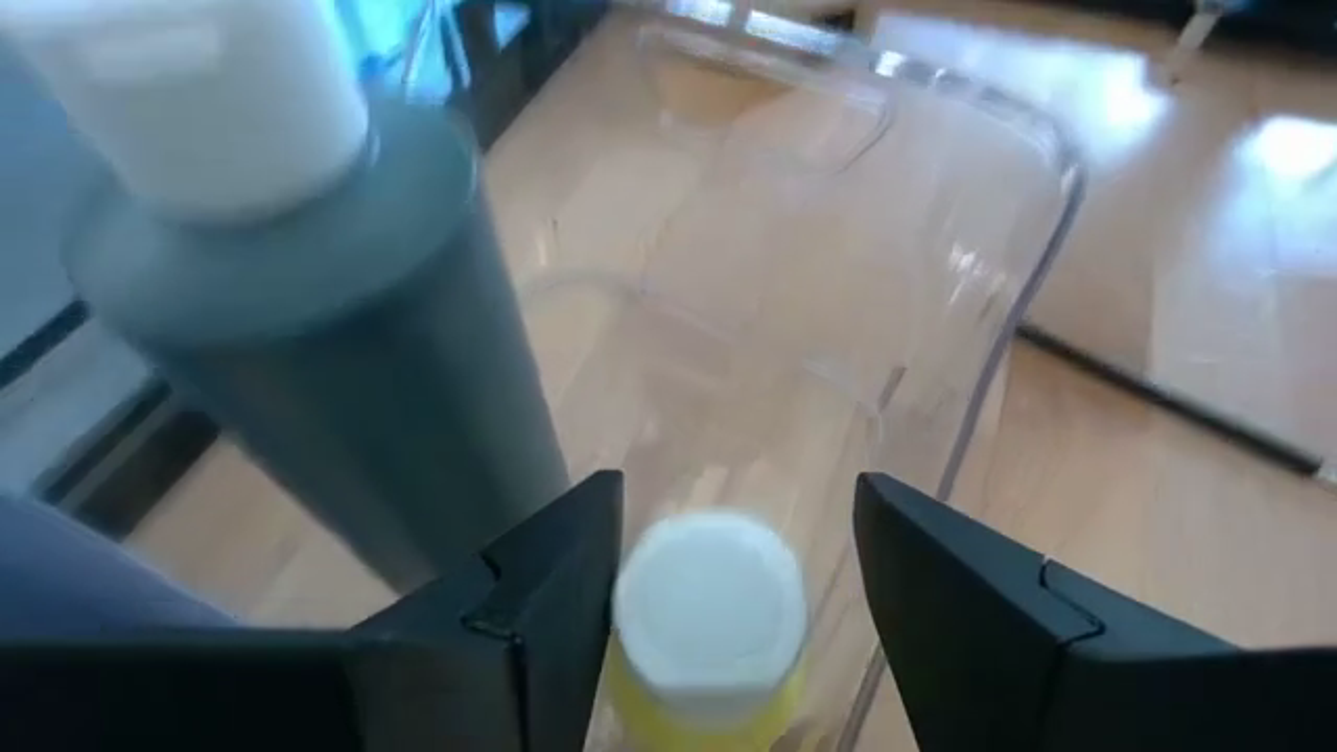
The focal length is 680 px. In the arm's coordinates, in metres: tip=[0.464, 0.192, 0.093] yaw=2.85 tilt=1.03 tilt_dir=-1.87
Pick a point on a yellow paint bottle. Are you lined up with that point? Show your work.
Yellow paint bottle: pixel (707, 625)
Spot straight below the gripper: (710, 670)
Offset right in the picture ~ -0.006 m
Offset up in the picture ~ -0.025 m (measured in the arm's xy plane; from this camera angle, the point appears above the landing spot)
Picture right, in the arm's axes = (cos(yaw), sin(yaw)) = (cos(2.85), sin(2.85)) = (-0.958, 0.287)
Picture up, in the arm's axes = (-sin(yaw), cos(yaw)) = (-0.287, -0.958)
Move = offset right * picture right + offset up * picture up = -0.006 * (-0.958, 0.287) + (-0.025) * (-0.287, -0.958) = (0.013, 0.022) m
Target = tip + move = (0.464, 0.192) + (0.013, 0.022) = (0.477, 0.214) m
Distance to move = sqrt(0.013**2 + 0.022**2) = 0.026 m
Lined up (within 0.02 m)? 0.026 >= 0.02, so no
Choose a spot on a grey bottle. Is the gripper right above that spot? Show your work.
Grey bottle: pixel (314, 314)
Spot straight below the gripper: (710, 670)
Offset right in the picture ~ -0.049 m
Offset up in the picture ~ -0.002 m
Picture right, in the arm's axes = (cos(yaw), sin(yaw)) = (cos(2.85), sin(2.85)) = (-0.958, 0.287)
Picture up, in the arm's axes = (-sin(yaw), cos(yaw)) = (-0.287, -0.958)
Move = offset right * picture right + offset up * picture up = -0.049 * (-0.958, 0.287) + (-0.002) * (-0.287, -0.958) = (0.048, -0.012) m
Target = tip + move = (0.464, 0.192) + (0.048, -0.012) = (0.512, 0.180) m
Distance to move = sqrt(0.048**2 + (-0.012)**2) = 0.049 m
Lined up (within 0.02 m)? 0.049 >= 0.02, so no
